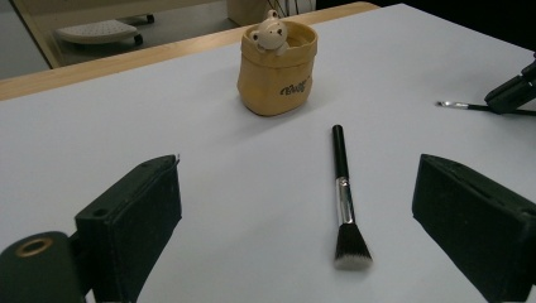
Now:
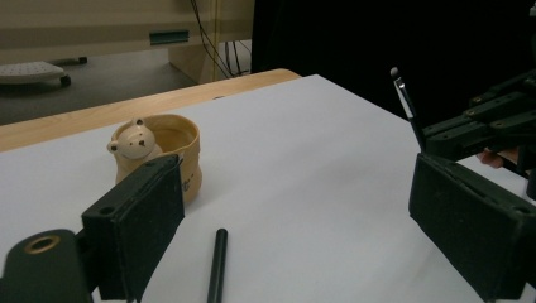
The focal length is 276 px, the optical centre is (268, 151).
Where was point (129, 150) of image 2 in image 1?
[267, 39]
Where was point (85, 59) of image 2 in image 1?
[152, 18]
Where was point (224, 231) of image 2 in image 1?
[339, 127]
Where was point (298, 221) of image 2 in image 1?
[406, 125]
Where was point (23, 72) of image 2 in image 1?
[105, 32]
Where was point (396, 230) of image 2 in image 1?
[511, 137]
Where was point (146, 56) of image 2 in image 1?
[205, 12]
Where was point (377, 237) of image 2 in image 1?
[490, 142]
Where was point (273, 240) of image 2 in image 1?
[384, 138]
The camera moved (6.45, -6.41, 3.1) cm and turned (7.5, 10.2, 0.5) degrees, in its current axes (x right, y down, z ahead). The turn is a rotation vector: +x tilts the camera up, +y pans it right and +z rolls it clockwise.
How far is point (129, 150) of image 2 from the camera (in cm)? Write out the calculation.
Same point in image 1: (267, 39)
Lens distortion: small
Corrected for the turn = (267, 39) rotated by (-7.5, -10.2, -0.5) degrees = (218, 78)
Disparity in x = 218 - 129 = 89 px
Pixels from centre = 218 - 268 = -50 px
Depth = (focal length · move right - pixels from centre · move ahead) / disparity = (276 · 6.45 - (-50) · 3.1) / 89 = (1780.2 - (-155)) / 89 = 1935.2 / 89 = 21.7 cm
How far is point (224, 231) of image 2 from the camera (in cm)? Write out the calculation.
Same point in image 1: (339, 127)
Lens distortion: small
Corrected for the turn = (339, 127) rotated by (-7.5, -10.2, -0.5) degrees = (288, 163)
Disparity in y = 163 - 231 = -68 px
Pixels from centre = 163 - 151 = 12 px
Depth = (focal length · move down - pixels from centre · move ahead) / disparity = (276 · (-6.41) - 12 · 3.1) / (-68) = (-1769.16 - 37.2) / (-68) = -1806.36 / (-68) = 26.6 cm
